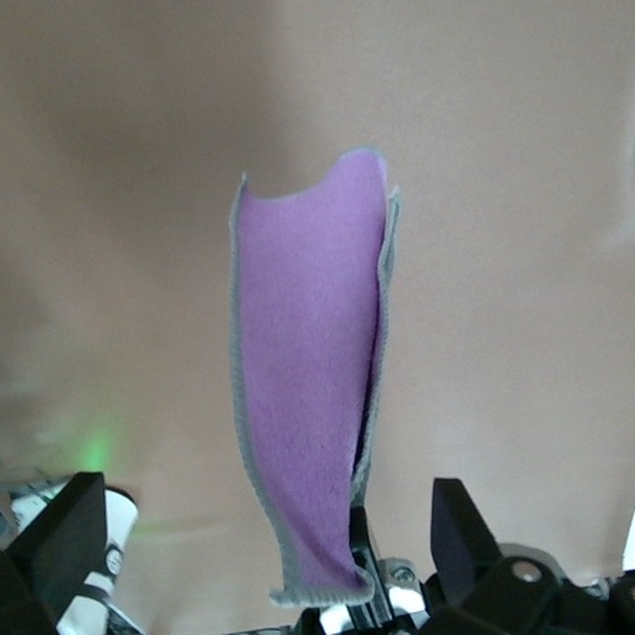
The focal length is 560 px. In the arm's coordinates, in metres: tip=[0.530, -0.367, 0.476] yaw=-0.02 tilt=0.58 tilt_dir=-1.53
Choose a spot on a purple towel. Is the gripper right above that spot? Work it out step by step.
Purple towel: at (308, 421)
Where the gripper would land: (269, 375)
Offset right in the image ≈ 0.013 m
Offset up in the image ≈ -0.013 m
Image right, in the arm's axes = (cos(yaw), sin(yaw)) = (cos(-0.02), sin(-0.02)) = (1.000, -0.020)
Image up, in the arm's axes = (-sin(yaw), cos(yaw)) = (0.020, 1.000)
Move = offset right * image right + offset up * image up = 0.013 * (1.000, -0.020) + (-0.013) * (0.020, 1.000) = (0.013, -0.013) m
Goal = tip + move = (0.530, -0.367) + (0.013, -0.013) = (0.543, -0.380) m
Length of the move = sqrt(0.013^2 + (-0.013)^2) = 0.018 m
Lined up (within 0.02 m)? 0.018 < 0.02, so yes
